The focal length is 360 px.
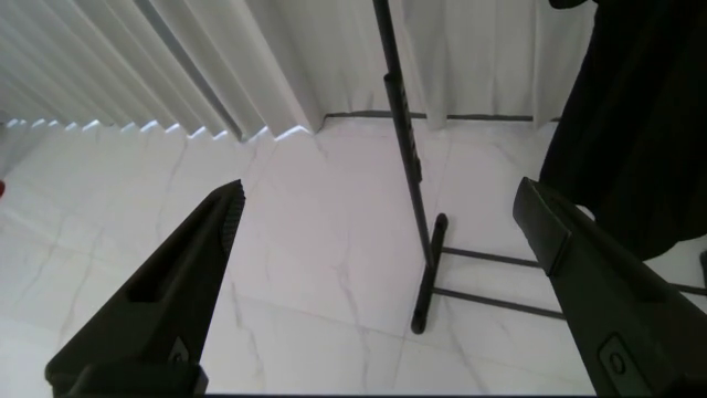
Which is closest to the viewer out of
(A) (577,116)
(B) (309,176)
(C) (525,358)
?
(A) (577,116)

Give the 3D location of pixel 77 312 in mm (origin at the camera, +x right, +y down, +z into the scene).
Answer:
(-1118, 455, 1455)

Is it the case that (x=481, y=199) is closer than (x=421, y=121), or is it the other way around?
(x=481, y=199)

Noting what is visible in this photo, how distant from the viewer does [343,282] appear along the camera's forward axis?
4.029 feet

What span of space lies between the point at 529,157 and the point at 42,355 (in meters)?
1.991

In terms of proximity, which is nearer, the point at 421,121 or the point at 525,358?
the point at 525,358

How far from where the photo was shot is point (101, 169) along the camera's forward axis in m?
1.965

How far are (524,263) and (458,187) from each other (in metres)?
0.358

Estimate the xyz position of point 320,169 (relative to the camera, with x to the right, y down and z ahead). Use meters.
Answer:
(-0.132, -0.133, 1.551)

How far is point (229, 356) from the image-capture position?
3.882 feet

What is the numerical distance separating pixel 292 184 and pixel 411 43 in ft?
2.381

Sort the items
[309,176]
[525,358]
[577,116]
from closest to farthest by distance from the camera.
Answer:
1. [577,116]
2. [525,358]
3. [309,176]

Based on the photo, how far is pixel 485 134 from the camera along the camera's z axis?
56.18 inches

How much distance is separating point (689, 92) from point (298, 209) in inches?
47.56

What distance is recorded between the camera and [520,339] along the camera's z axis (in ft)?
3.241

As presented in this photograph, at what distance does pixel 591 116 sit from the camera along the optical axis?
623 mm

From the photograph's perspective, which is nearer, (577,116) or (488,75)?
(577,116)

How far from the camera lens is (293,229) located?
140.9 cm

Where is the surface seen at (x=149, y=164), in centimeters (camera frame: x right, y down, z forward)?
(-105.9, -19.2, 187.7)

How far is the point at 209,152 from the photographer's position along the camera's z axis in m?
1.811

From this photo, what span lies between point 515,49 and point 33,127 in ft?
9.901

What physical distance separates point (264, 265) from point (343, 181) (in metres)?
0.452

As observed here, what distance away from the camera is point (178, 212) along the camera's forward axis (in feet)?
5.308
